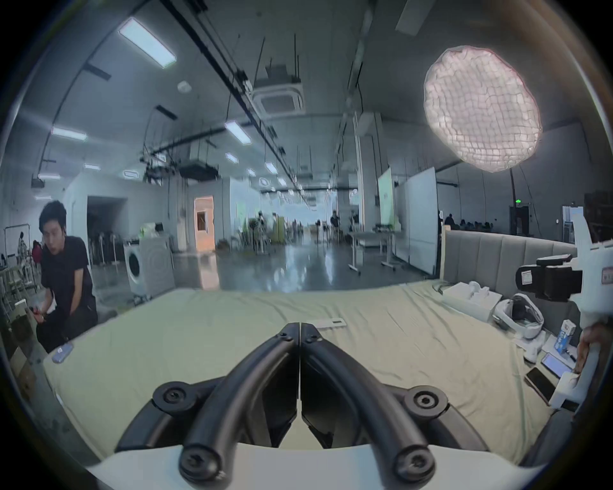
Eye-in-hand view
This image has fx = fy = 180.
**Question:** Looking at this photo, what's the depth of the point at (371, 213)?
A: 5.81 m
B: 3.38 m
**Answer:** A

**Question:** Can you tell if the point at (380, 135) is closer to the camera than the point at (171, 327)?
A: Yes
B: No
**Answer:** B

**Question:** What's the camera depth reading for the point at (429, 348)?
A: 0.73 m
B: 0.45 m
**Answer:** B

**Question:** From where this photo was taken, how far away is the point at (343, 238)?
A: 10.45 m
B: 15.94 m
C: 6.86 m
**Answer:** C

**Question:** Do you think the point at (193, 106) or the point at (306, 299) is closer to the camera?
A: the point at (306, 299)
B: the point at (193, 106)
**Answer:** A

**Question:** Q: distance between the point at (380, 135) and the point at (171, 327)?
A: 7.32 m
B: 26.76 m
C: 3.83 m
D: 14.00 m
**Answer:** A

**Question:** For the log: distance between the point at (193, 106) and the point at (429, 348)?
A: 4.11 m
B: 6.21 m
**Answer:** B

